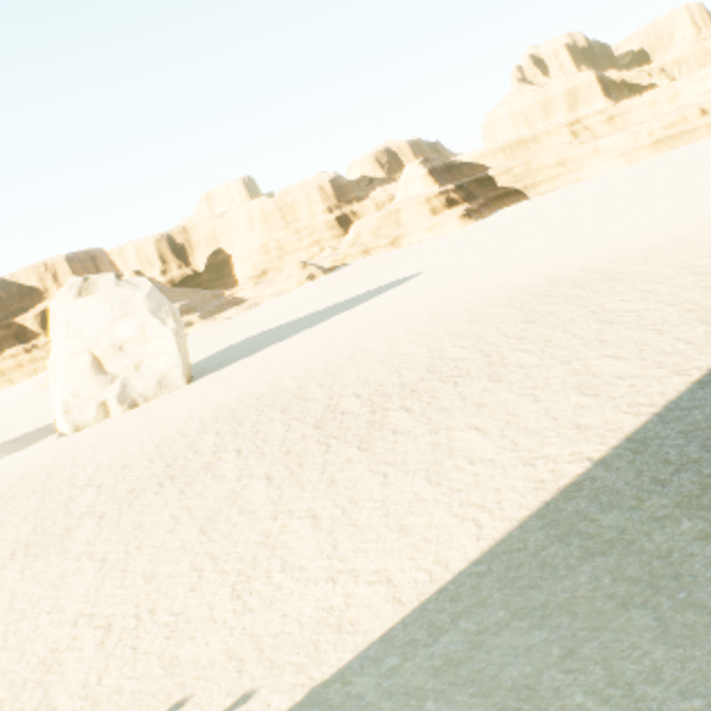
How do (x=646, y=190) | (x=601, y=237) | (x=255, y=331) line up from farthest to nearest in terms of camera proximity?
(x=255, y=331) > (x=646, y=190) > (x=601, y=237)

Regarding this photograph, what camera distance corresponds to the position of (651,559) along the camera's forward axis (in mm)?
8185

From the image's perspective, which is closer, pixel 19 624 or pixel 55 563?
pixel 19 624

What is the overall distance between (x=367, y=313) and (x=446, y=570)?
2968cm

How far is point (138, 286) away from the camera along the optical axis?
130ft

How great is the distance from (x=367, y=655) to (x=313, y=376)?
1871 centimetres

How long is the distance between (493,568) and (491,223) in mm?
66061

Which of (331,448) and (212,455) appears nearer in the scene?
(331,448)

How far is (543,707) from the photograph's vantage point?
22.3 feet

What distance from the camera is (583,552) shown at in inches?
350

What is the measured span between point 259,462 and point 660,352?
10041mm

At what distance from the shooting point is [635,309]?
61.6 ft

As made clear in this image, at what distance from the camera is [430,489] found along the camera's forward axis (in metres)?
12.7

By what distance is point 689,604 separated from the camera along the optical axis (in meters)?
7.22

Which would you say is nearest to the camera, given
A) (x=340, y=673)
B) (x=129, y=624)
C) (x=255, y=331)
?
(x=340, y=673)

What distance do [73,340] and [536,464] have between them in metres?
31.4

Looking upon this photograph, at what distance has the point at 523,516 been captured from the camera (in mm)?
10412

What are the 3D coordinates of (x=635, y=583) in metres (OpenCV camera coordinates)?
(3.12, 2.50, 7.89)

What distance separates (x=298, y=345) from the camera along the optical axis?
122 feet

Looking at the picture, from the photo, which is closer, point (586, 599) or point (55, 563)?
point (586, 599)

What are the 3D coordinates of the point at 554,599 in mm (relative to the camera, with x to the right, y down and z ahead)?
(2300, 2756, 8253)

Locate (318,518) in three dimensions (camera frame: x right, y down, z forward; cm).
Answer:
(-60, 292, 1353)

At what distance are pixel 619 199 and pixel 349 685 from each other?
154 feet
